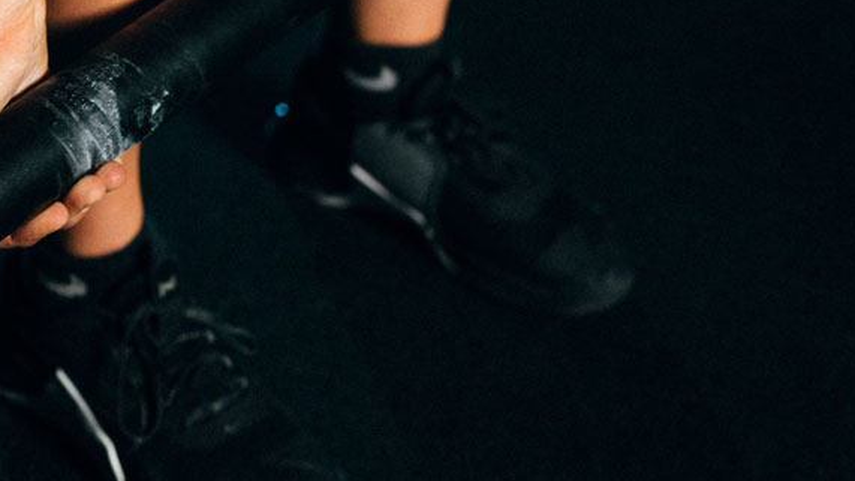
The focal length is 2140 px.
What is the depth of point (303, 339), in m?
1.45
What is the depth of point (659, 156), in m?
1.59
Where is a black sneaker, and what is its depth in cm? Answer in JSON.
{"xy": [159, 402], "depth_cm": 134.4}
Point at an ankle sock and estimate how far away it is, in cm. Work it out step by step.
Location: (86, 268)
Opposite edges: (33, 273), (142, 262)
Size in pixels = sqrt((142 - 33)**2 + (273 - 262)**2) = 110 px
Physical size ~ 6.9 cm
Depth = focal length * physical size / size in pixels = 2140 * 6.9 / 110 = 134.2 cm
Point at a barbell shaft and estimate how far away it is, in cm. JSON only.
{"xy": [120, 93], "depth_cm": 110.2}
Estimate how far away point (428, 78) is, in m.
1.49
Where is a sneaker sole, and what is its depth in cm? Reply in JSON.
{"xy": [113, 474], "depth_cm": 133.4}
